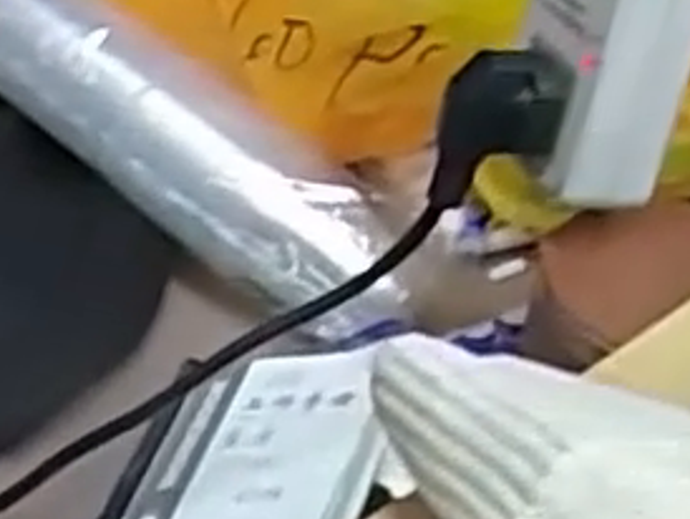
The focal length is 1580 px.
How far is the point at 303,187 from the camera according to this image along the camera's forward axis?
0.677m

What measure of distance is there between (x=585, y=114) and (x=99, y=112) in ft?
0.812

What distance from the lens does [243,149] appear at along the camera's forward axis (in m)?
0.685

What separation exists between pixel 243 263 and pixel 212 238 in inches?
0.75

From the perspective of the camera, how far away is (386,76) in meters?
0.678

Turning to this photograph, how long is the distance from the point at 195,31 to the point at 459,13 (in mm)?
132

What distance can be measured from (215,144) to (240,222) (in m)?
0.036

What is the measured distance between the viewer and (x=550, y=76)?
0.521 meters

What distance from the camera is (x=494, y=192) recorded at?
0.714m

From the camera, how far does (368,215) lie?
679mm

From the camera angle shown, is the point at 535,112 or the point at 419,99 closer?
the point at 535,112

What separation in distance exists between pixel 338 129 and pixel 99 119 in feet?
0.350

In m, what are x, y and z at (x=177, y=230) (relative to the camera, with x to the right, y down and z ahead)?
(-0.074, -0.013, 0.699)

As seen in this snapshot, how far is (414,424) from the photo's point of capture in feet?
1.246

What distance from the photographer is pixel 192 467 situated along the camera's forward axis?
0.634 m

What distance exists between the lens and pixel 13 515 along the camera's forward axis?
60.0 cm

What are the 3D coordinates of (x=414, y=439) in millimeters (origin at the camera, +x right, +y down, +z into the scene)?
(16, 42, 378)

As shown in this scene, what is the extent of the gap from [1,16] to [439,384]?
0.393m

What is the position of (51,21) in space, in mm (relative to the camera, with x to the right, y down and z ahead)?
(-133, -108, 706)
